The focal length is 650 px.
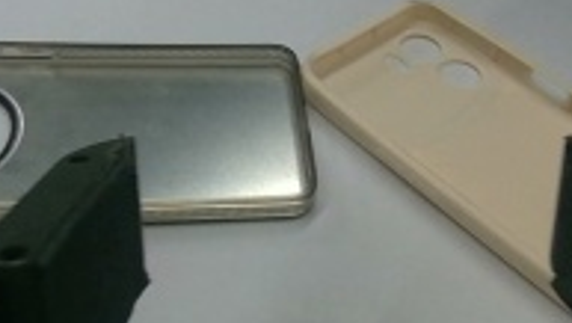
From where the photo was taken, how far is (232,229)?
0.209 meters

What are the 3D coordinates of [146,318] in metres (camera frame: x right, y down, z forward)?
(-0.040, 0.045, 0.187)

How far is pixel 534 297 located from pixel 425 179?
51mm

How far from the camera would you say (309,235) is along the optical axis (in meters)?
0.210

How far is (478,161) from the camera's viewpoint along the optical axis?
0.235 metres

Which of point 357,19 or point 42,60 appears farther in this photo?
point 357,19

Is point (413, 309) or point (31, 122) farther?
point (31, 122)

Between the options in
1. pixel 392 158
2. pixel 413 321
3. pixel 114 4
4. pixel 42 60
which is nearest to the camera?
pixel 413 321

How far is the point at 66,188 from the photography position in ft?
0.283

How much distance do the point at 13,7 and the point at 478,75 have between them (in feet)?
0.658

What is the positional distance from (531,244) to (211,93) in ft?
0.421

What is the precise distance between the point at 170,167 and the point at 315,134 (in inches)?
2.14

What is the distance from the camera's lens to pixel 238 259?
7.95 inches

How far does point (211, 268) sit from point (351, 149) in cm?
7.0

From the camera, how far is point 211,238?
206 millimetres

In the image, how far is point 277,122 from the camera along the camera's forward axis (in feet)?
0.795

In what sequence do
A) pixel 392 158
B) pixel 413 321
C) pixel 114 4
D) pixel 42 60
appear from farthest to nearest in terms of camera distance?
1. pixel 114 4
2. pixel 42 60
3. pixel 392 158
4. pixel 413 321

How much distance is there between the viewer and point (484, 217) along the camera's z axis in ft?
0.693

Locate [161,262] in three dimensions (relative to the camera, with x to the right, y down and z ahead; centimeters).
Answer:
(-3.8, 3.1, 20.0)

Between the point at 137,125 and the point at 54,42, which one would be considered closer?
the point at 137,125

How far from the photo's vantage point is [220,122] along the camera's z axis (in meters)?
0.240

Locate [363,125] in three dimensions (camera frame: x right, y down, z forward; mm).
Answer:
(28, -13, 235)

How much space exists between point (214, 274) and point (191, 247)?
0.040 feet
